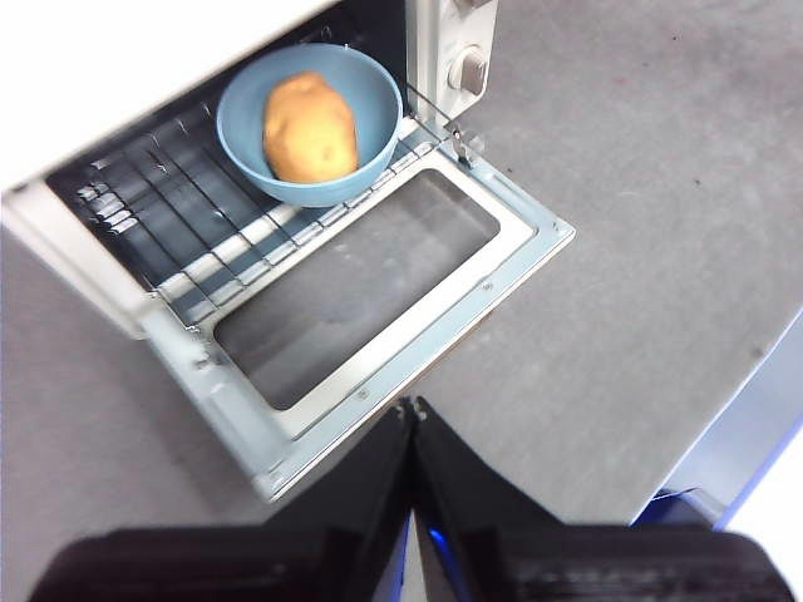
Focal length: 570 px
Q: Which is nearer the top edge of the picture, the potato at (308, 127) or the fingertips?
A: the potato at (308, 127)
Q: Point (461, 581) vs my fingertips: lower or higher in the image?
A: lower
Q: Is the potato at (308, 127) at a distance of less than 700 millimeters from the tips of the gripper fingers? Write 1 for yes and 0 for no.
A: 1
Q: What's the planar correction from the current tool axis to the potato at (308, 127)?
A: left: 72 millimeters, then up: 46 millimeters
